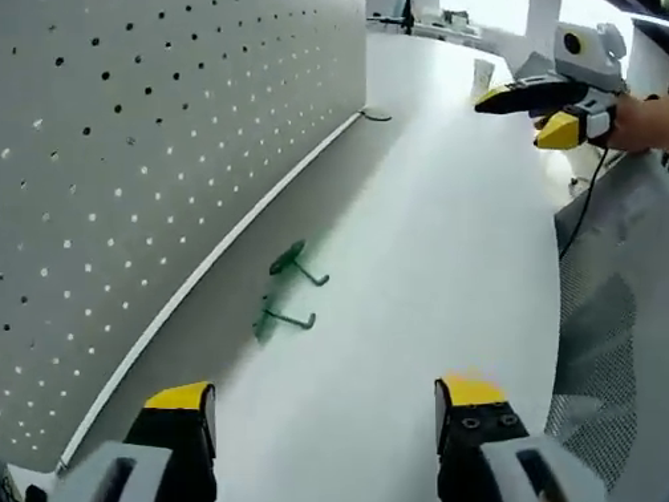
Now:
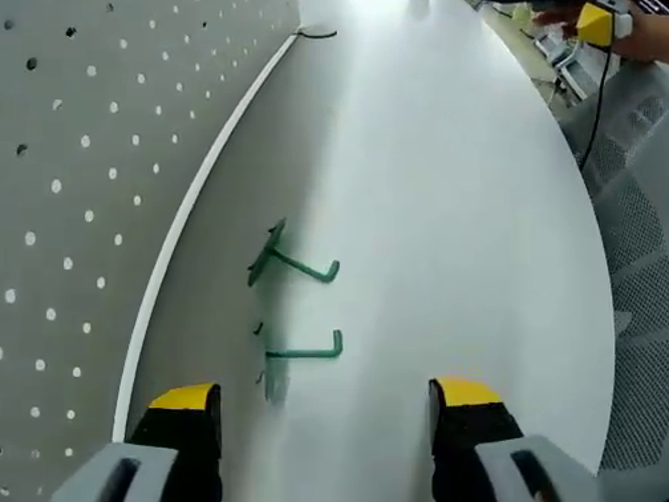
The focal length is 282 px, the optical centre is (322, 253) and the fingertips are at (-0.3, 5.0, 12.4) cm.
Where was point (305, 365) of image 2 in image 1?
[288, 328]
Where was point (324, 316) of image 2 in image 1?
[310, 304]
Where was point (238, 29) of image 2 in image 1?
[305, 95]
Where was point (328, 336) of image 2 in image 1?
[307, 315]
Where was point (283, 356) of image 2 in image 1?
[275, 316]
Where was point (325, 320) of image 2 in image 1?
[310, 306]
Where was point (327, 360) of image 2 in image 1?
[301, 328]
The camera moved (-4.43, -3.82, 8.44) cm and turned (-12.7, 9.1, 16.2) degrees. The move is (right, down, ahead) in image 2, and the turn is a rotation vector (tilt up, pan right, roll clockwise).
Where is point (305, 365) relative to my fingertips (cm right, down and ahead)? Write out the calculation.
In image 1: (288, 328)
Lens distortion: small
Corrected for the turn = (288, 328) rotated by (12.7, -9.1, -16.2) degrees = (258, 278)
Disparity in y = 278 - 365 = -87 px
Pixels from centre = 278 - 253 = 25 px
Depth = (focal length × move down - pixels from centre × move ahead) / disparity = (282 × (-3.82) - 25 × 8.44) / (-87) = (-1077.24 - 211) / (-87) = -1288.24 / (-87) = 14.8 cm
Right of the camera ≈ -0.9 cm
Down from the camera ≈ 6.2 cm
Offset = (right, down, depth) - fingertips = (-0.9, 6.2, 14.8) - (-0.3, 5.0, 12.4) = (-0.6, 1.2, 2.4) cm
Would the fingertips close on that exact spot? no
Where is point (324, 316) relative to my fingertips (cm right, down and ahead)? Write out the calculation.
In image 1: (310, 304)
Lens distortion: small
Corrected for the turn = (310, 304) rotated by (12.7, -9.1, -16.2) degrees = (271, 250)
Disparity in y = 250 - 316 = -66 px
Pixels from centre = 250 - 253 = -3 px
Depth = (focal length × move down - pixels from centre × move ahead) / disparity = (282 × (-3.82) - (-3) × 8.44) / (-66) = (-1077.24 - (-25.32)) / (-66) = -1051.92 / (-66) = 15.9 cm
Right of the camera = (x - centre x) × depth / focal length = (324 - 322) × 15.9 / 282 = 0.1 cm
Down from the camera = (y - centre y) × depth / focal length = (316 - 253) × 15.9 / 282 = 3.6 cm
Offset = (right, down, depth) - fingertips = (0.1, 3.6, 15.9) - (-0.3, 5.0, 12.4) = (0.4, -1.4, 3.5) cm
Would the fingertips close on that exact spot? no
